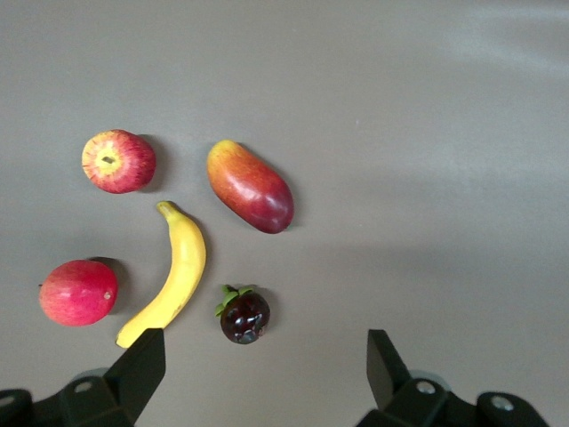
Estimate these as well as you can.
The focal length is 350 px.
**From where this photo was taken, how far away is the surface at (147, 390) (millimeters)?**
Its depth is about 133 mm.

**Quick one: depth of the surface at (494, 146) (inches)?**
Maybe 16.1 in.

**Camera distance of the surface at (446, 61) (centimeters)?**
Maybe 39.8 cm.

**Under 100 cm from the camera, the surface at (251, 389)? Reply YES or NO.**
YES

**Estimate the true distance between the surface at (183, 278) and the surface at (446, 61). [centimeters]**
approx 39.8 cm

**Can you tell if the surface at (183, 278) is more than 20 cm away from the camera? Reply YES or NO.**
YES

